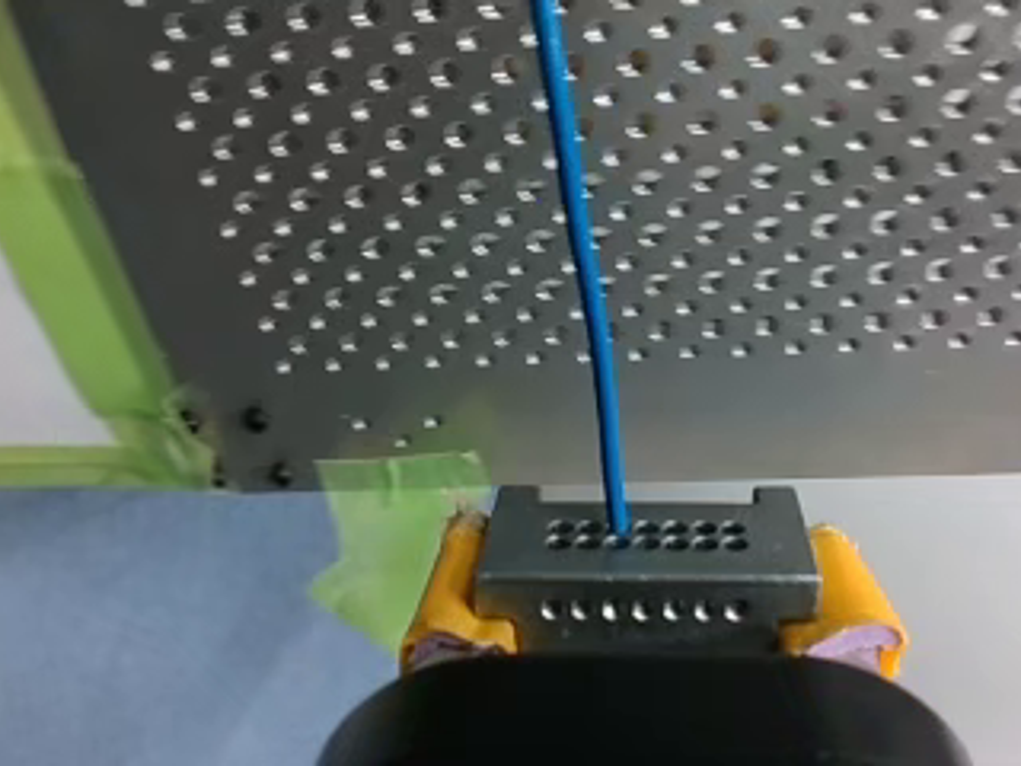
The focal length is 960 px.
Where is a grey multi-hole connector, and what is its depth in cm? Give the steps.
Location: (684, 585)
Opposite edges: (480, 571), (815, 571)
Apparent span = 815 - 480 = 335 px
Physical span ≈ 4.4 cm
Distance from the camera = focal length * physical span / apparent span = 960 * 4.4 / 335 = 12.6 cm
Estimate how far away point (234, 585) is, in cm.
55.5
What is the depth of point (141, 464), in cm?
42.3
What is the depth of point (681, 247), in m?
0.339
